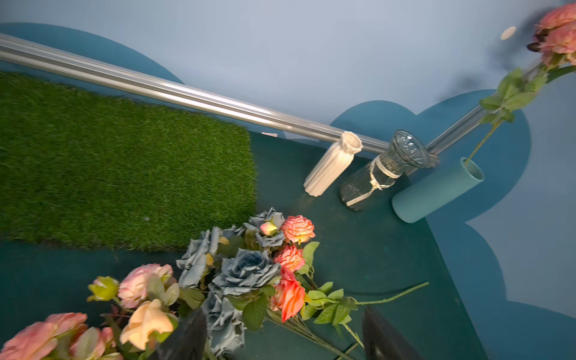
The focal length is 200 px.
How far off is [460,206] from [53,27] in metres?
1.046

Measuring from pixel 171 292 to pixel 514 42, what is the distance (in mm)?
843

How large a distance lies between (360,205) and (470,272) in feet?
1.281

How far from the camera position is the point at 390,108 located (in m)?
0.583

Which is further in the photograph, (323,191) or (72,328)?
(323,191)

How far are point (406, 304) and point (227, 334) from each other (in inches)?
17.80

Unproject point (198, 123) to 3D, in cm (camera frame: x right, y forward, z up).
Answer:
(-20.9, 49.1, 16.3)

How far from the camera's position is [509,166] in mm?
547

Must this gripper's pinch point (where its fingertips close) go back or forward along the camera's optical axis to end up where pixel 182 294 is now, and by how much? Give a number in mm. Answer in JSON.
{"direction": "forward", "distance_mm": 208}

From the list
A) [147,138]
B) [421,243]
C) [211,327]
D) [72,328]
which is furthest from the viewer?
[421,243]

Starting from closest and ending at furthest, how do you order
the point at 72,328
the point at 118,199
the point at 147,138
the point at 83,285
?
the point at 72,328 < the point at 83,285 < the point at 118,199 < the point at 147,138

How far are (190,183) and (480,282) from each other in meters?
0.805

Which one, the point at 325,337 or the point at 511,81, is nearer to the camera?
the point at 325,337

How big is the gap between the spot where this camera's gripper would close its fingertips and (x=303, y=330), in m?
0.345

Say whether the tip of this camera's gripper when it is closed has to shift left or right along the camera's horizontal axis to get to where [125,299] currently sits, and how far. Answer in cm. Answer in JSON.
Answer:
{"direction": "left", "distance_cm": 20.8}

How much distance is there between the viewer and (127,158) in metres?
0.394

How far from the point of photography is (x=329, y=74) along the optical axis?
0.482m

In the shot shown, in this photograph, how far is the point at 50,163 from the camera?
1.136 feet

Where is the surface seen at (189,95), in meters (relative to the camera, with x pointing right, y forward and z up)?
(-0.204, 0.435, 0.202)

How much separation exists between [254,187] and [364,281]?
0.335 m

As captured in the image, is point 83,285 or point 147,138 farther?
point 147,138

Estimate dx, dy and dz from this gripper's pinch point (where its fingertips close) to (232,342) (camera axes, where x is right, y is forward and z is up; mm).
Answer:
(-76, 199, -150)

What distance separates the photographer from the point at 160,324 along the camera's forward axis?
0.805ft

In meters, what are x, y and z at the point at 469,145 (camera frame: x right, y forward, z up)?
(0.578, 0.628, 0.148)

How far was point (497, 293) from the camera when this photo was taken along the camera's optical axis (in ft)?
1.776

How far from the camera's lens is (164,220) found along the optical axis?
0.372 meters

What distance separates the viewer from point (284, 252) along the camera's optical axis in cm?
37.6
